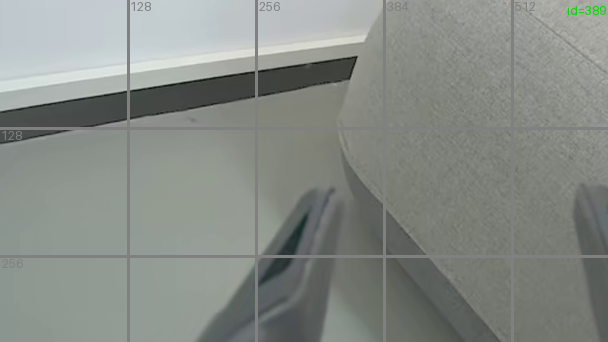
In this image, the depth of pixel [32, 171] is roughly 61.9 cm.
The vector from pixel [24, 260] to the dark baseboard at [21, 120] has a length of 15.3 cm.
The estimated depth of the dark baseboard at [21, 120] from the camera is 63.0 cm.
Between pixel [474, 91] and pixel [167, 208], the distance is 34.1 cm.
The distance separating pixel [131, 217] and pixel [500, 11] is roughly 39.5 cm.
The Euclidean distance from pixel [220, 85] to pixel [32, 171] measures 21.7 cm.
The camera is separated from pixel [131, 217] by 60.2 cm.
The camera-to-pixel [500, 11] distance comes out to 40.1 cm.
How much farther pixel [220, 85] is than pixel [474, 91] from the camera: 32.3 cm.
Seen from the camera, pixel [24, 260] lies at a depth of 54.9 cm.
